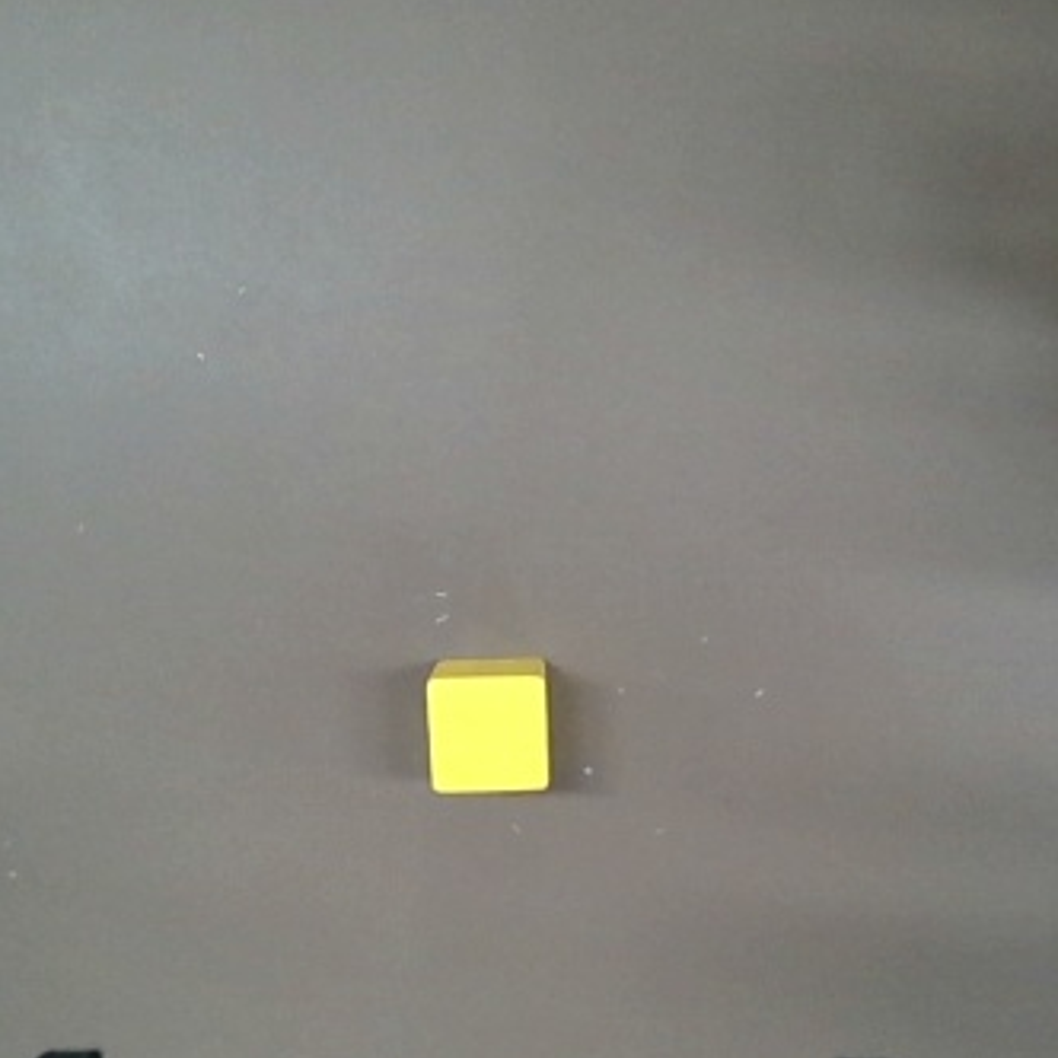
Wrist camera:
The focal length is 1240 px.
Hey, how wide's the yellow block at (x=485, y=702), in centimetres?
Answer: 4.8 centimetres
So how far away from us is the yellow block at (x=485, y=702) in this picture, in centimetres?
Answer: 51.4 centimetres
